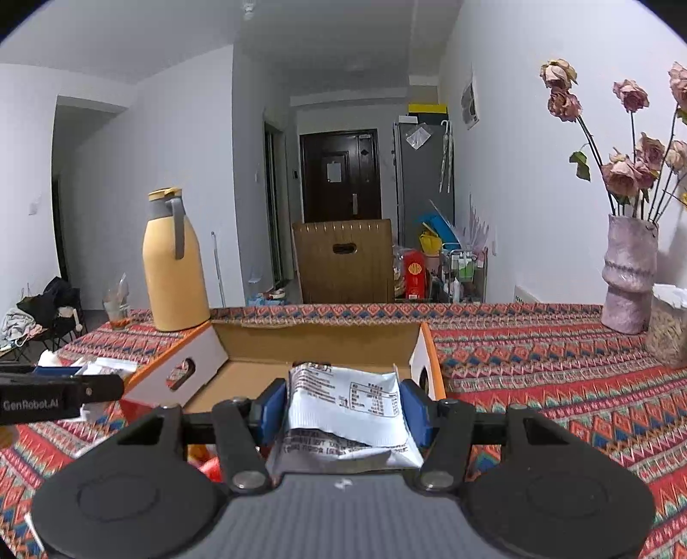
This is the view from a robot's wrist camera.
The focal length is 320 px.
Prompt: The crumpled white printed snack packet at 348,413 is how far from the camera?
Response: The crumpled white printed snack packet at 348,413 has a depth from the camera of 4.7 in.

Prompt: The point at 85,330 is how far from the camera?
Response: The point at 85,330 has a depth from the camera of 74.0 in.

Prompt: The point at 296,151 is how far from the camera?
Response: The point at 296,151 has a depth from the camera of 171.6 in.

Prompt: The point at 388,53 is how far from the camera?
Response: The point at 388,53 has a depth from the camera of 103.1 in.

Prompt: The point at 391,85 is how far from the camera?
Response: The point at 391,85 has a depth from the camera of 140.3 in.

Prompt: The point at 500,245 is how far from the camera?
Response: The point at 500,245 has a depth from the camera of 65.9 in.

